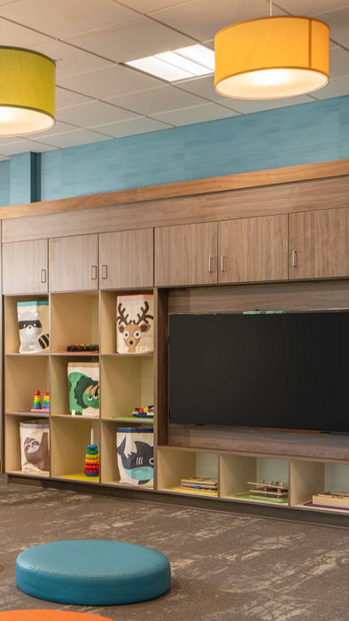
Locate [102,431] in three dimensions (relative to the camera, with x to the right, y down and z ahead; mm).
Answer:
(-637, 1066, 7101)

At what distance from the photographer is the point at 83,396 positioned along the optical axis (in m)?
7.35

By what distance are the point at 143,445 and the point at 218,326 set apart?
122cm

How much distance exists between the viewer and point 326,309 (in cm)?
611

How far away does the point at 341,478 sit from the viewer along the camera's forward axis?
625 centimetres

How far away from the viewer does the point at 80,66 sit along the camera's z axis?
20.2 feet

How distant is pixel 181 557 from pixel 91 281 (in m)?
3.03

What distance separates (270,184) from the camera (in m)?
6.19

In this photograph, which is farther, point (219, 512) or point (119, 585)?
point (219, 512)

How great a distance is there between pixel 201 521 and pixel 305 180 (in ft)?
8.72

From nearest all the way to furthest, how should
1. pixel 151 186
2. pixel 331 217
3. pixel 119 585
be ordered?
pixel 119 585, pixel 331 217, pixel 151 186

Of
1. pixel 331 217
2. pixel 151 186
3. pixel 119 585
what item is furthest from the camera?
pixel 151 186

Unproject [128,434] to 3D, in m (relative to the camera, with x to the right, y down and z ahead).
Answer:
(-0.39, 1.07, 6.96)

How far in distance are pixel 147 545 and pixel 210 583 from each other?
990mm

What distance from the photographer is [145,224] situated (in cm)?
692

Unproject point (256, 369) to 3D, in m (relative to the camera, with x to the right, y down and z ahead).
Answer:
(0.64, 0.46, 6.36)

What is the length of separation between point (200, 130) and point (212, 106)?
544 mm

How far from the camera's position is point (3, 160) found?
894 centimetres

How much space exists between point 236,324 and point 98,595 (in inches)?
119

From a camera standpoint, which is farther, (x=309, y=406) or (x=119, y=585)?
(x=309, y=406)

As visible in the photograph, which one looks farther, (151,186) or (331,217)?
(151,186)

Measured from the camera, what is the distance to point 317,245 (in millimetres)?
5959

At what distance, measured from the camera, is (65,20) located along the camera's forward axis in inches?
211
